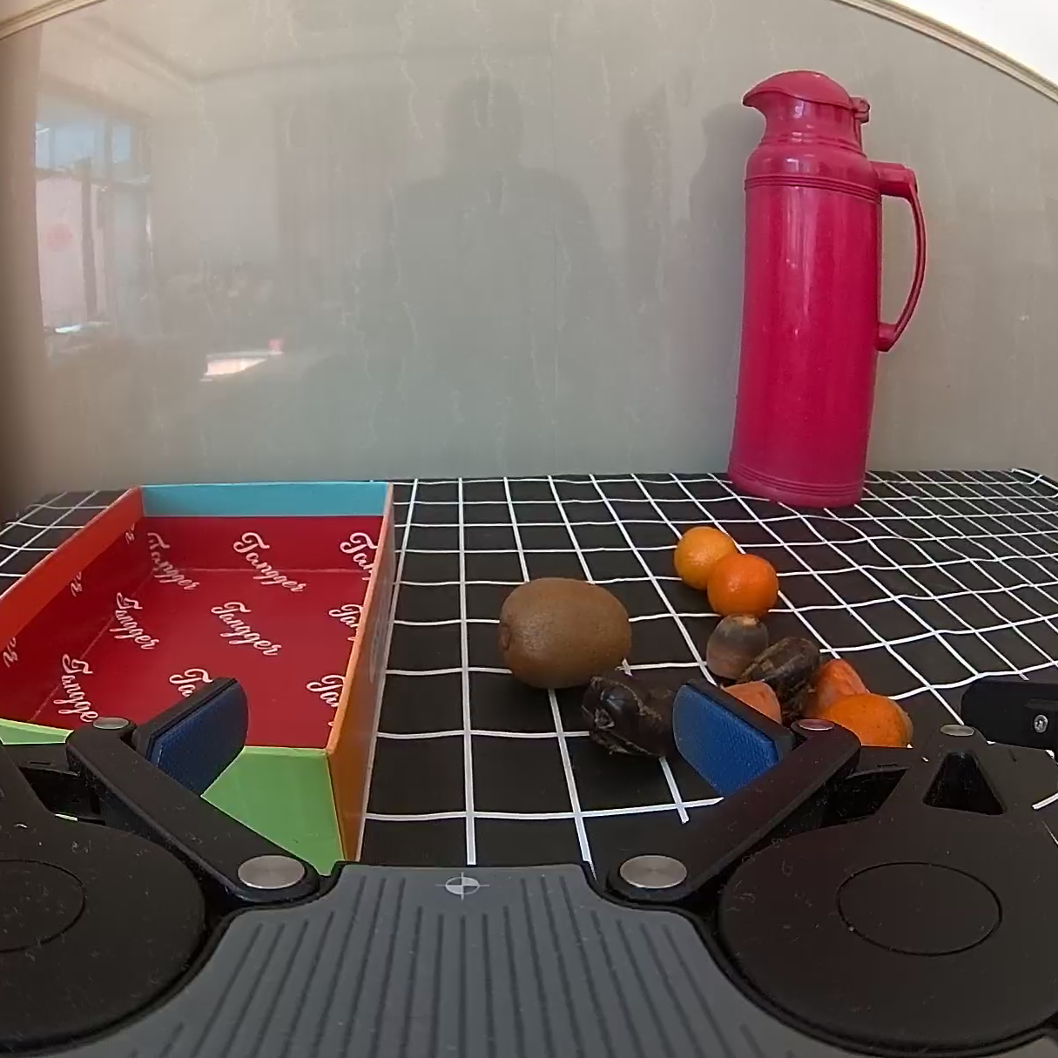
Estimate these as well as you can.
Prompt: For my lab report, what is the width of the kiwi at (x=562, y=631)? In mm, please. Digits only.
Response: 58

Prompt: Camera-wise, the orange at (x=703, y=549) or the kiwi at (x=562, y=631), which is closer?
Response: kiwi

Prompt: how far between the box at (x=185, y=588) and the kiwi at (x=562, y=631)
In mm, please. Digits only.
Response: 231

